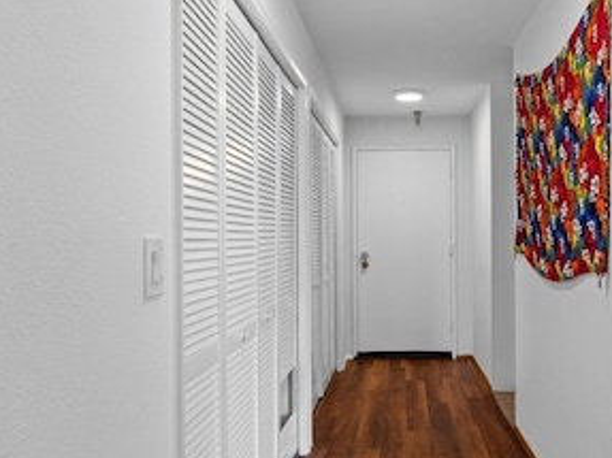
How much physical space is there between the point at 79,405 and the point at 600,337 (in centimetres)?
163

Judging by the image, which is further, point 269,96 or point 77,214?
point 269,96

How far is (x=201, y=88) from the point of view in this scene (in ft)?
5.52

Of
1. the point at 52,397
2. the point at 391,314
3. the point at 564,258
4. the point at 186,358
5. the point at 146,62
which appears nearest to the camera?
the point at 52,397

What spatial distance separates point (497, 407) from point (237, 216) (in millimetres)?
2596

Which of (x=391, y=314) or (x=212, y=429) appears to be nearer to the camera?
(x=212, y=429)

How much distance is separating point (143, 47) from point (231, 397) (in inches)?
44.5

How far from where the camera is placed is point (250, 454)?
2.15 meters

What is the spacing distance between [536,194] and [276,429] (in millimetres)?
1566

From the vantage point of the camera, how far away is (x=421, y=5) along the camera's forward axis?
2882 millimetres

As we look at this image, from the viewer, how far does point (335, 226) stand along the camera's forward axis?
505cm

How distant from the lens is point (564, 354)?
2.34 m

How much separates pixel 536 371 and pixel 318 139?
205 centimetres

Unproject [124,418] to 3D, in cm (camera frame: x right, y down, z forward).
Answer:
(-32, 35, 115)

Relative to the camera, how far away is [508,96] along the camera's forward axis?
13.7ft

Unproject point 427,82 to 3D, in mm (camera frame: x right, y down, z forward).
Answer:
(897, -1058, 4328)

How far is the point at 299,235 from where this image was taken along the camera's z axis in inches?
122

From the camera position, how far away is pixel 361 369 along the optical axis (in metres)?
5.10

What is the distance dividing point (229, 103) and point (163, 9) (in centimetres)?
60

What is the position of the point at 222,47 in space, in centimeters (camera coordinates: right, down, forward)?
(-23, -53, 186)

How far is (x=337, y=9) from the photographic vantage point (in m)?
2.99

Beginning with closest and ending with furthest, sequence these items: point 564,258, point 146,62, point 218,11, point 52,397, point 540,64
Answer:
point 52,397
point 146,62
point 218,11
point 564,258
point 540,64

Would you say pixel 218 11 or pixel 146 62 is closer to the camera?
pixel 146 62
